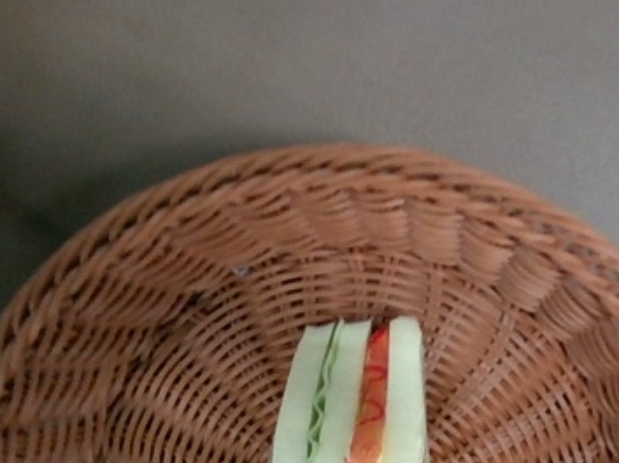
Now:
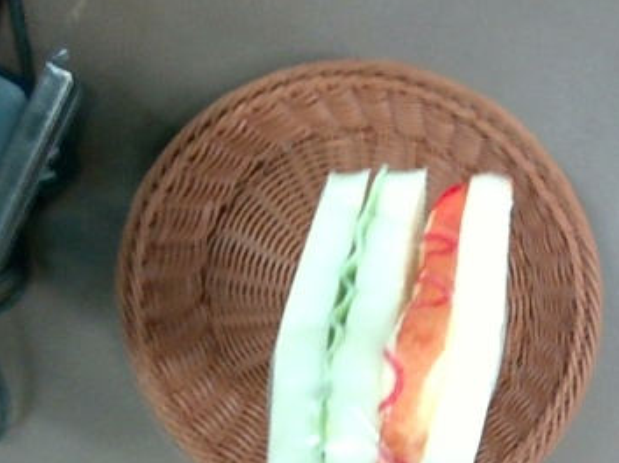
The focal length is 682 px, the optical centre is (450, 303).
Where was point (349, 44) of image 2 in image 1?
[344, 118]
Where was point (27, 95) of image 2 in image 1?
out of view
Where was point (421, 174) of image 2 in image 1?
moved
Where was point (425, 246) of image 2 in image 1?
moved
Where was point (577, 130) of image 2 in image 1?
out of view
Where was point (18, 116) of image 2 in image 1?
out of view
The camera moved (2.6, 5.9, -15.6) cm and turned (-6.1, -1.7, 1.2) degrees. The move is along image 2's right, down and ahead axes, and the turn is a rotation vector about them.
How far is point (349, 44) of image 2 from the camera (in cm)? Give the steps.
In image 1: (344, 118)
Lens distortion: small
Corrected for the turn = (344, 118) rotated by (6.1, 1.7, -1.2) degrees = (357, 41)
Disparity in x = 357 - 349 = 8 px, too small to triangulate
Estimated depth ≈ 42.5 cm
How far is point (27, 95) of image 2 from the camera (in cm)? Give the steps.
In image 1: out of view, so can't triangulate
Estimated depth ≈ 37.2 cm
